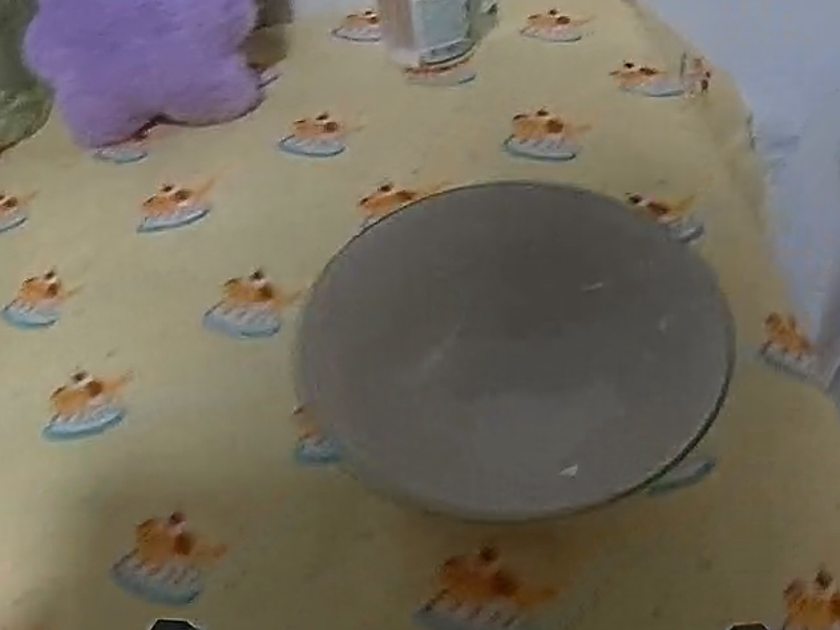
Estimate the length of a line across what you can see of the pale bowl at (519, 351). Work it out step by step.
Actual size ≈ 12.9 cm
Edges: (294, 351), (735, 351)
Apparent size = 735 − 294 = 441 px
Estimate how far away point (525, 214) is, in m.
0.27
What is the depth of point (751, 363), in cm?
30.6
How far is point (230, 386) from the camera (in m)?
0.32
